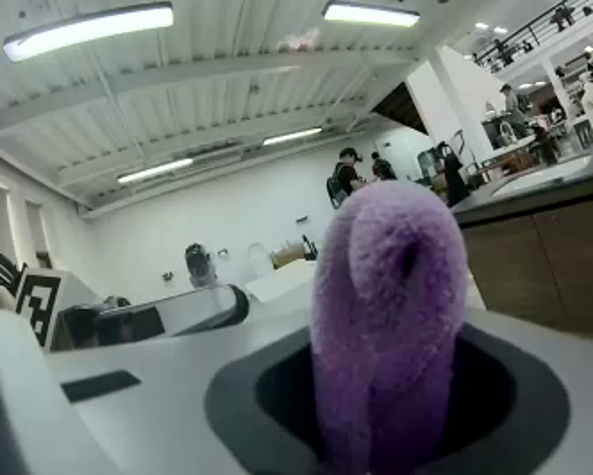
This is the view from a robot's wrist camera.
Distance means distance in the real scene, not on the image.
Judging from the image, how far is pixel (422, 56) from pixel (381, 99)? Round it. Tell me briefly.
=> It comes to 1.3 meters.
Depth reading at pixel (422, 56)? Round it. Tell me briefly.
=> Around 3.2 meters.
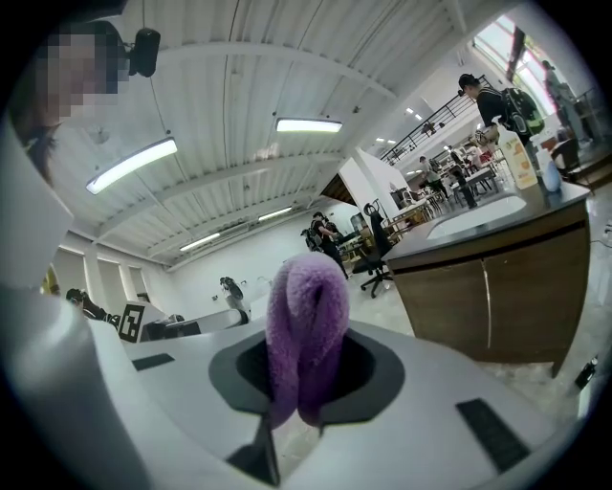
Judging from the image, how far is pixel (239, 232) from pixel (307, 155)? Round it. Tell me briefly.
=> It comes to 3.3 meters.
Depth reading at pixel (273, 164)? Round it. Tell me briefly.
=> Around 2.6 meters.
